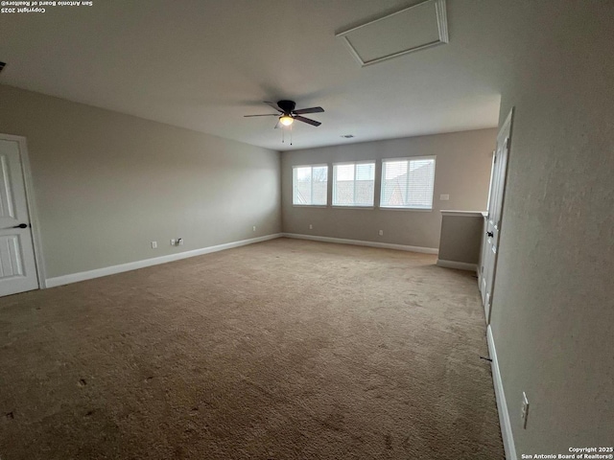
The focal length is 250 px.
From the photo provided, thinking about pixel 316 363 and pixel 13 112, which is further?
pixel 13 112

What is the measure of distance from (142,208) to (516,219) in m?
5.38

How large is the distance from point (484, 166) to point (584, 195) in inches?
202

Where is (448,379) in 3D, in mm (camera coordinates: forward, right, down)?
(1820, 1049, 1106)

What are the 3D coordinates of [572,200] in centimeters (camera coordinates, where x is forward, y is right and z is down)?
(89, 96, -11)

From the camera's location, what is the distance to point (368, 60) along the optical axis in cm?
246

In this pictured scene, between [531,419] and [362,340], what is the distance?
4.43 ft

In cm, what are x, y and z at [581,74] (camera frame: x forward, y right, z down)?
(89, 100, -56)

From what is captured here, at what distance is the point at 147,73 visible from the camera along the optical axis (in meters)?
2.77

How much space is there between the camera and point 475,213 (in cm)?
418

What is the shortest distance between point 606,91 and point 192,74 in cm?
330

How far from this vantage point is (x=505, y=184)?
2.34m

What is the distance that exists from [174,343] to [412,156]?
574 cm

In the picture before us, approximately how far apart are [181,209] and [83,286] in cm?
212

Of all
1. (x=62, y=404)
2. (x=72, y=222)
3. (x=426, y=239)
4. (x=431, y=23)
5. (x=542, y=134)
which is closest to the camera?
(x=542, y=134)

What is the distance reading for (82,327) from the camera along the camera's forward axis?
8.32 feet

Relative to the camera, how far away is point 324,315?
2.76 metres

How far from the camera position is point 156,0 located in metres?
1.74

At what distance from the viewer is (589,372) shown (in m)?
0.68

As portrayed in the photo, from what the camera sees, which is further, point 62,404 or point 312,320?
point 312,320

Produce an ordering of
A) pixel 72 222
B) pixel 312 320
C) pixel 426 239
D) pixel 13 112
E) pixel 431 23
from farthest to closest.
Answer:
pixel 426 239 > pixel 72 222 > pixel 13 112 > pixel 312 320 > pixel 431 23

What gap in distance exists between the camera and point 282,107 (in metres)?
3.47

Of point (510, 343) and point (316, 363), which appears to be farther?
point (316, 363)
